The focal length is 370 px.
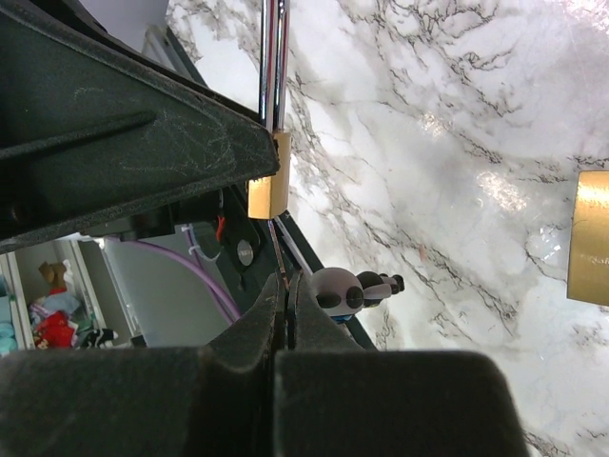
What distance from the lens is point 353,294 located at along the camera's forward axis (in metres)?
0.155

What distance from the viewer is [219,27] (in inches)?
16.34

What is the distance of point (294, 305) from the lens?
0.345 ft

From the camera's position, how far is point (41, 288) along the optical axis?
204.1cm

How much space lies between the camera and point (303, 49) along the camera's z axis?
1.070ft

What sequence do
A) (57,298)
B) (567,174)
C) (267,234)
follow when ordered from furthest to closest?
1. (57,298)
2. (267,234)
3. (567,174)

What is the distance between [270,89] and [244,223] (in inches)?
12.68

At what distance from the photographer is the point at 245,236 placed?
0.425m

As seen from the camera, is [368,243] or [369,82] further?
[368,243]

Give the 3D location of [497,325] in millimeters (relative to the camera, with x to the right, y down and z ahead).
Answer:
(122, 60, 237)

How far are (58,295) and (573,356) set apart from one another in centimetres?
223.6

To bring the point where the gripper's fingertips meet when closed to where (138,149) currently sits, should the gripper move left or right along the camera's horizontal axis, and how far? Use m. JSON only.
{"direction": "left", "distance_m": 0.041}

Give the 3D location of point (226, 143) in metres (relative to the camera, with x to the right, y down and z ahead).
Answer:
(-0.022, -0.024, 0.103)

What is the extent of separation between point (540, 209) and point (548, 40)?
9.0 cm

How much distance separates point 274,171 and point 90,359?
3.11 inches

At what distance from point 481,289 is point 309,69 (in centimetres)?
22.5

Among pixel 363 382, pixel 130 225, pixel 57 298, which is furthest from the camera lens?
pixel 57 298

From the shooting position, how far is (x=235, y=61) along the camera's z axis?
0.402m

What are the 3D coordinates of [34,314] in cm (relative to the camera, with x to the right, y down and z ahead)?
(-131.5, 40.6, 178.3)

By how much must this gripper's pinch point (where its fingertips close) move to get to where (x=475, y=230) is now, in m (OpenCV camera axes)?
(0.114, -0.019, 0.090)

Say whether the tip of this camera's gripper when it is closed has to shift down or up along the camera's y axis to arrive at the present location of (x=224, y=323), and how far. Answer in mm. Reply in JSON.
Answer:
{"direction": "down", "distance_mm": 104}

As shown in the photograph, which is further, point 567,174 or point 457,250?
point 457,250

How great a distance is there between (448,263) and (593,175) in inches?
3.94

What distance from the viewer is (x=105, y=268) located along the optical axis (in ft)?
7.044

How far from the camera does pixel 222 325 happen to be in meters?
0.505

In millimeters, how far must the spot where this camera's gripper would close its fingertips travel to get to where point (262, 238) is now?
261

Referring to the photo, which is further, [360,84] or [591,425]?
[360,84]
